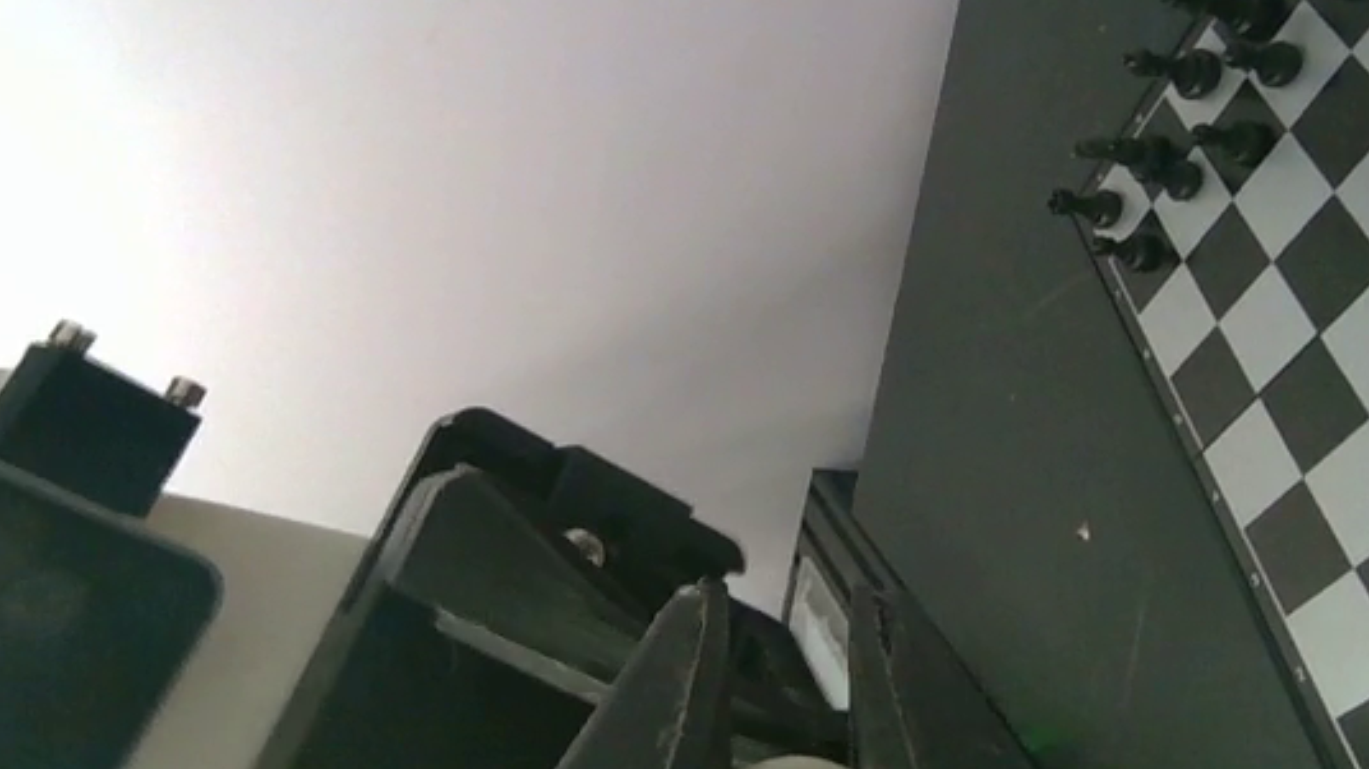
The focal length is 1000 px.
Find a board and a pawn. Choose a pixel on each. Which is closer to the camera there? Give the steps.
Board: pixel (1365, 333), depth ≈ 29.6 cm
Pawn: pixel (1273, 62), depth ≈ 33.5 cm
Compare the depths: 29.6 < 33.5
Closer to the camera: board
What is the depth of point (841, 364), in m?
0.755
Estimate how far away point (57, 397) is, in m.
0.134
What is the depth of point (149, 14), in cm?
58.3
